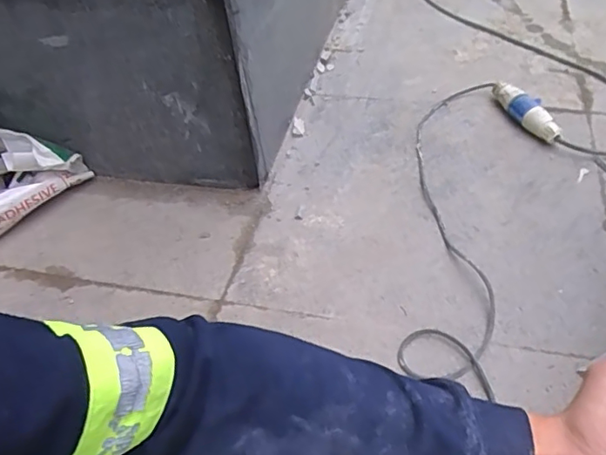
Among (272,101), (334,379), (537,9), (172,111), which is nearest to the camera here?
(334,379)

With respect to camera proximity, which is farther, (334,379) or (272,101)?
(272,101)

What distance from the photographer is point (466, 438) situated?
1.003 feet

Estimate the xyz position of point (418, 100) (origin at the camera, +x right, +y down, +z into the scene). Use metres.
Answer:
(0.254, -0.278, 1.183)

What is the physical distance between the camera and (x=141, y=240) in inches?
37.99

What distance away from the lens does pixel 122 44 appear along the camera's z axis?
0.864m

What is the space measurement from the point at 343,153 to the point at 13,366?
92.0 centimetres

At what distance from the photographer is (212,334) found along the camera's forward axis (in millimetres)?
306

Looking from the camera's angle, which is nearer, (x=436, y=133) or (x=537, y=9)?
(x=436, y=133)

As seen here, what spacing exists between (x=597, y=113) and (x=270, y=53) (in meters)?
0.692

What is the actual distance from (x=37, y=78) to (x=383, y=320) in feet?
2.403

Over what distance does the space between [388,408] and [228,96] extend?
678 millimetres

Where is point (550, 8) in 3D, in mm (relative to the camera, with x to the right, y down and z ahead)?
(671, -594, 1459)

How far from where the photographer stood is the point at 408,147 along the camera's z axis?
1.087 metres

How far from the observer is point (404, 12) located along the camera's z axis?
1518 mm

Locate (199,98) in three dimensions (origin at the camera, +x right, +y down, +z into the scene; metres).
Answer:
(-0.173, -0.216, 0.905)

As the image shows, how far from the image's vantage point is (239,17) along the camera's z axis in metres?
0.833

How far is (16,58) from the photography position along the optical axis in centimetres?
93.9

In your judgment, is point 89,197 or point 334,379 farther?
point 89,197

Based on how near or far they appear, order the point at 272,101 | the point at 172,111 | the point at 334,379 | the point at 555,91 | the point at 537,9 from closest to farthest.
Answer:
the point at 334,379, the point at 172,111, the point at 272,101, the point at 555,91, the point at 537,9

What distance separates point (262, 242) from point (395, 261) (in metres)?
0.229

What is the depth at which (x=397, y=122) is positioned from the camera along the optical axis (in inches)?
44.76

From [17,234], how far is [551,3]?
1.459 meters
